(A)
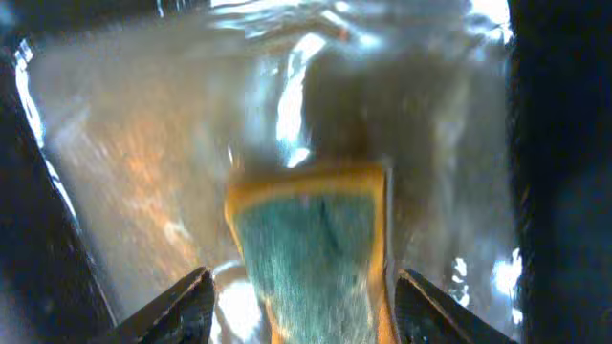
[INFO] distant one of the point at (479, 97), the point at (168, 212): the point at (168, 212)
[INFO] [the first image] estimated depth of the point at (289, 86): 4.1in
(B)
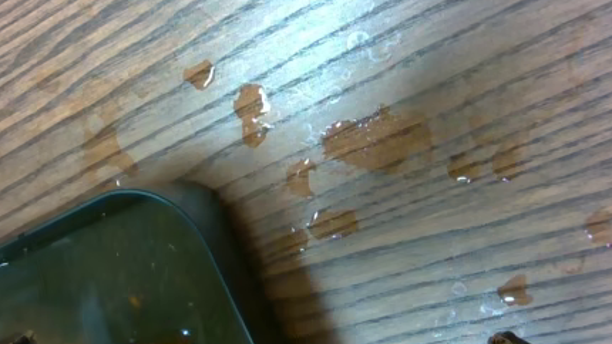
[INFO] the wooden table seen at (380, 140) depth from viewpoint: 6.4in
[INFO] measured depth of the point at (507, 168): 6.3in
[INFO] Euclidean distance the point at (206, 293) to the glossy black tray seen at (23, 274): 3.4in
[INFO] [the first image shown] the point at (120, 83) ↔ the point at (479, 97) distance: 4.9in
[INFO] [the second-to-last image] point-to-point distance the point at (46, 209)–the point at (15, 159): 0.8in
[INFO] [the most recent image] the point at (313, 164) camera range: 6.6in
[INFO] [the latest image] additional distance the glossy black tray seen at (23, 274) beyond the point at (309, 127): 1.0in
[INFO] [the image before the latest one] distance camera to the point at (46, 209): 4.6in
